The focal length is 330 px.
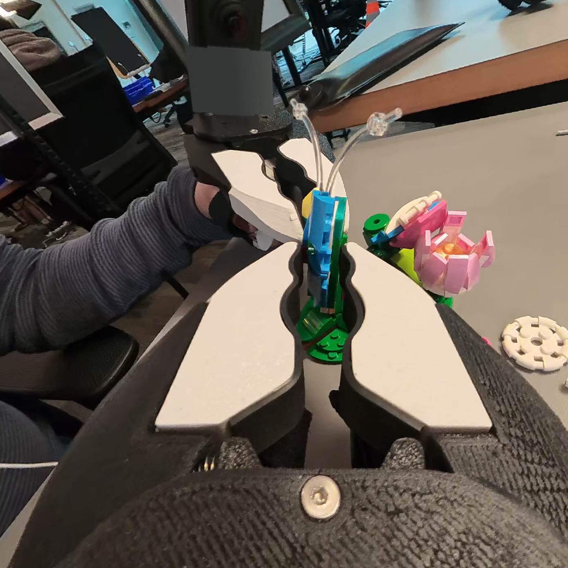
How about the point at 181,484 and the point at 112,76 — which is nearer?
the point at 181,484

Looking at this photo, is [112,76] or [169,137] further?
[169,137]

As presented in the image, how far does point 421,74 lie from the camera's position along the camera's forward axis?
306mm

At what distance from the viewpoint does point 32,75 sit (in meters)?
1.362

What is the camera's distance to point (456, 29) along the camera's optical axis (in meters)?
0.369

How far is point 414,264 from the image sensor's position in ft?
0.388

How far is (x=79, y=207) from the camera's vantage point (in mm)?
1722

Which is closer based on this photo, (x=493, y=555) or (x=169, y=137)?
(x=493, y=555)

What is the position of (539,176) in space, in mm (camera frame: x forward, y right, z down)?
(212, 185, -77)

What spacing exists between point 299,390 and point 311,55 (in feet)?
17.478

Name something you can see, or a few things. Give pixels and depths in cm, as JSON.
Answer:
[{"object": "white round plate", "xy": [537, 343], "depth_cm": 14.4}]

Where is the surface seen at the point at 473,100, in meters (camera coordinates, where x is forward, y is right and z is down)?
(0.309, 0.198, -0.191)

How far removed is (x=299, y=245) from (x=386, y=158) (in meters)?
0.256

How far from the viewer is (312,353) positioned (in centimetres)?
19.9

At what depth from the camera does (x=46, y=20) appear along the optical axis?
204.99 inches

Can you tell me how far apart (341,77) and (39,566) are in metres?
0.429

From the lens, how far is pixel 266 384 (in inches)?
2.90

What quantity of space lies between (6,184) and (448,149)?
193.8 cm
